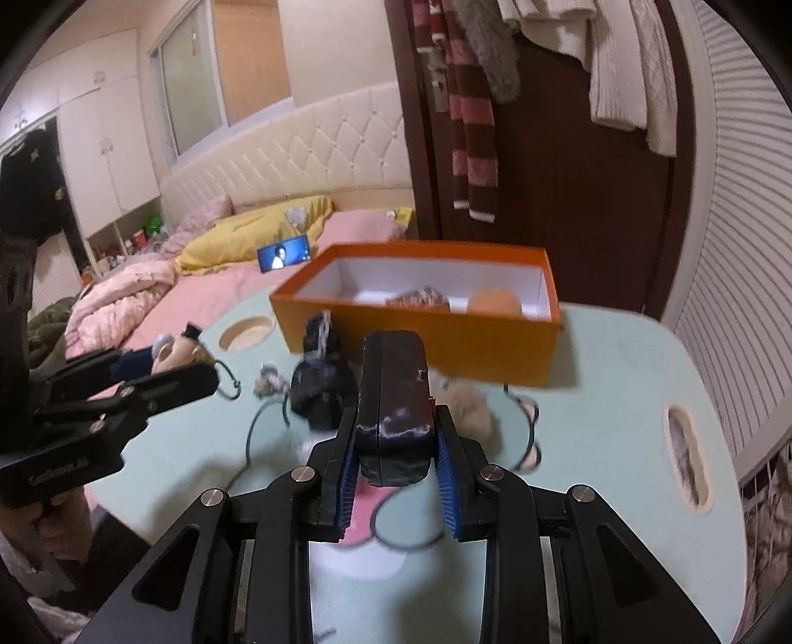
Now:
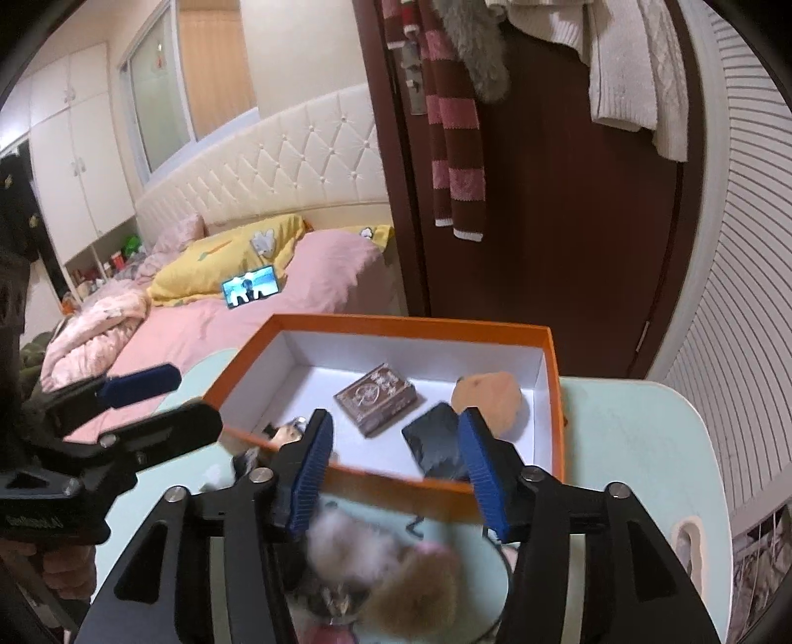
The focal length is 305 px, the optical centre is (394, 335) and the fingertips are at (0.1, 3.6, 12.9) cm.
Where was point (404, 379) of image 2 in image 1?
[442, 295]
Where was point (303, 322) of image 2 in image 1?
[356, 250]
